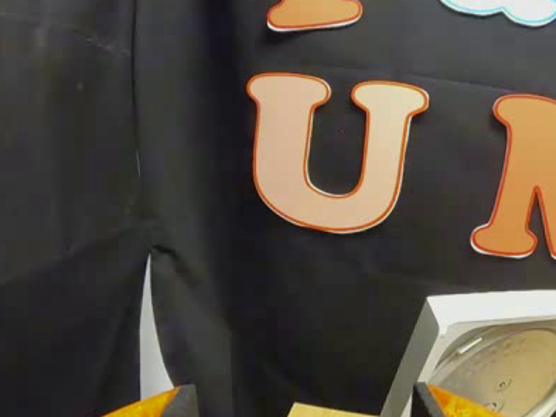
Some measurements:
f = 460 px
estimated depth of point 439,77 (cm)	70.3
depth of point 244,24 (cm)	80.7
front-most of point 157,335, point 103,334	point 103,334
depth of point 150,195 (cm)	89.4
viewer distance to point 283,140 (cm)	80.5
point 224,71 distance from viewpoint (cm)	84.4
